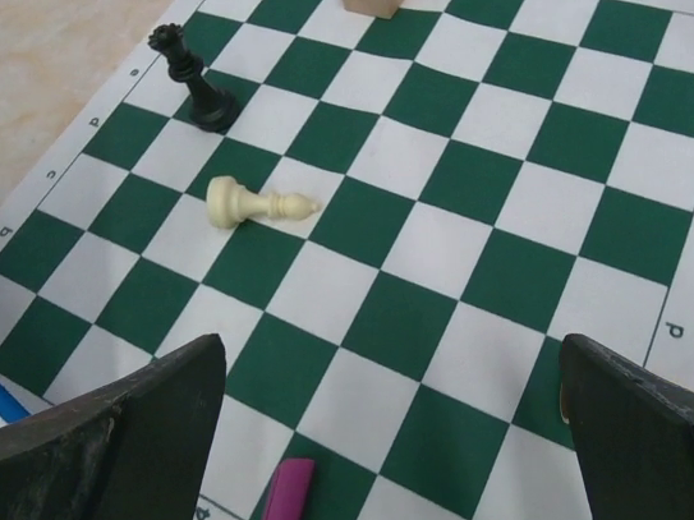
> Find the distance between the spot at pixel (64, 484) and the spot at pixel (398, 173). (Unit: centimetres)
It's about 20.2 centimetres.
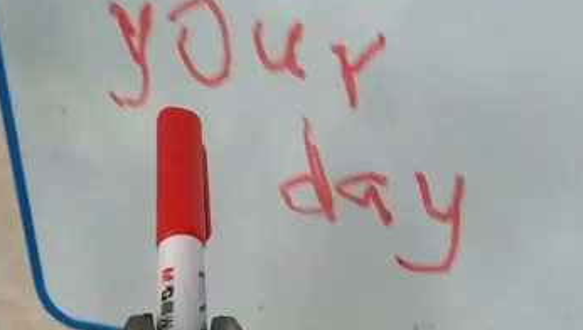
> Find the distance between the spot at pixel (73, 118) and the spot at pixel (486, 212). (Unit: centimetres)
It's about 16.1 centimetres.
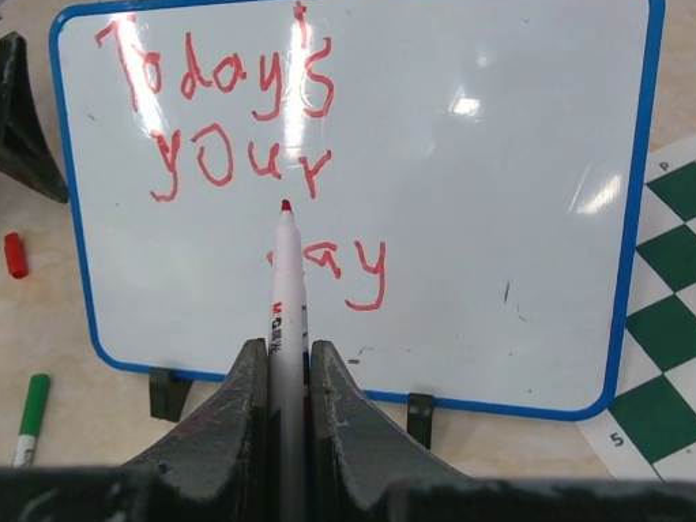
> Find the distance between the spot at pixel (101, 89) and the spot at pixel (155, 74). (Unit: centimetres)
It's about 3.5 centimetres.
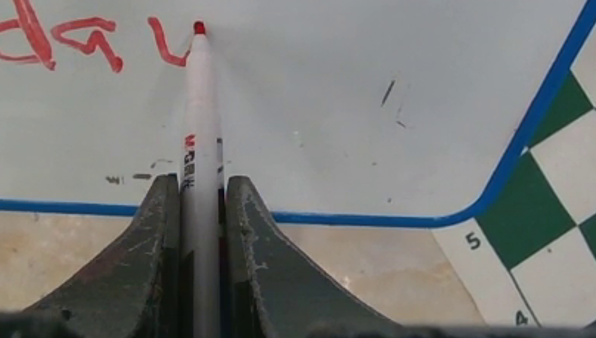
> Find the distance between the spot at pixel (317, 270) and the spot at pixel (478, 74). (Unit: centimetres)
It's about 12.4 centimetres.
